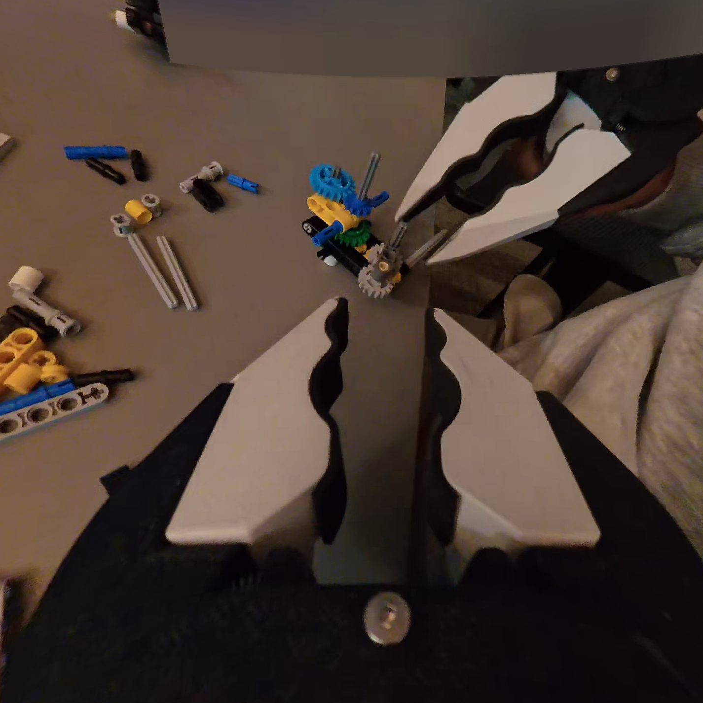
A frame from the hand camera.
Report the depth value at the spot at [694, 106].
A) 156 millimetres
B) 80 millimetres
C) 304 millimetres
A
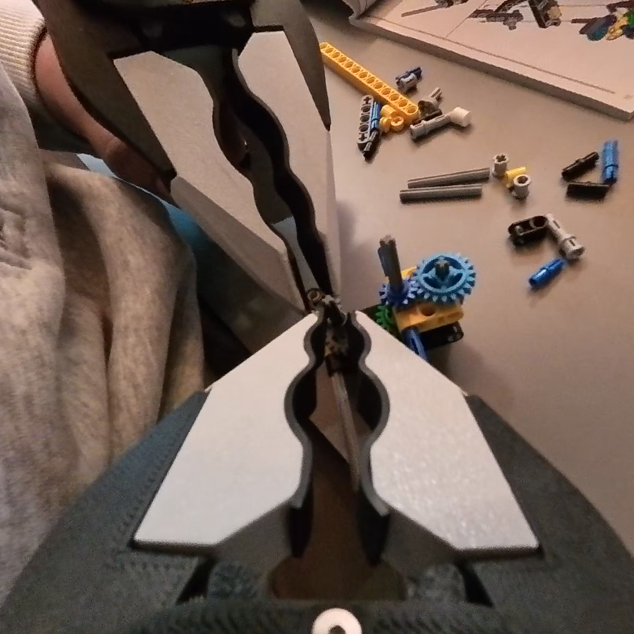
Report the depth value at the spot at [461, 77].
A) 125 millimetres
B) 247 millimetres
B
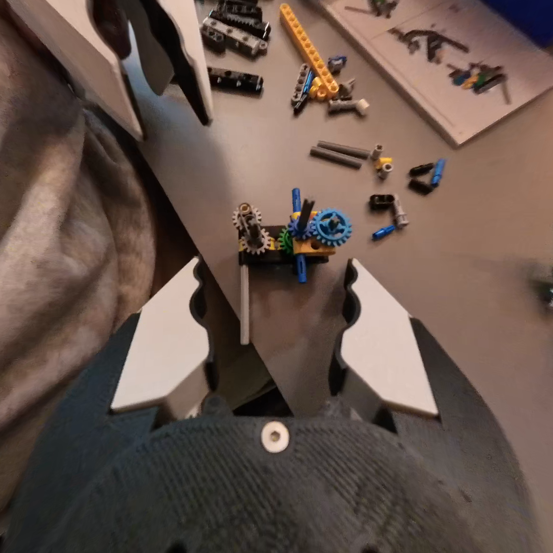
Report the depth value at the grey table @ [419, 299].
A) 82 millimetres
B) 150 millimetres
B
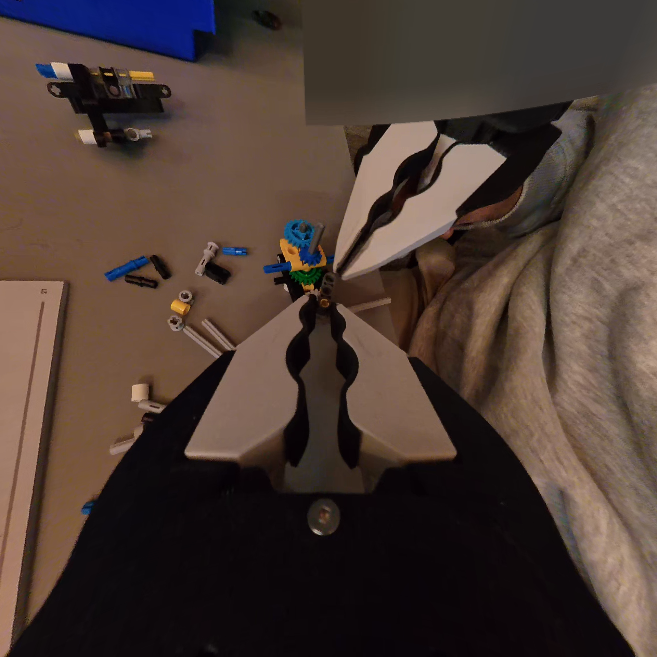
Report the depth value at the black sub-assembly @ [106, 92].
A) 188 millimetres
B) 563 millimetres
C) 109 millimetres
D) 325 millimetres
A
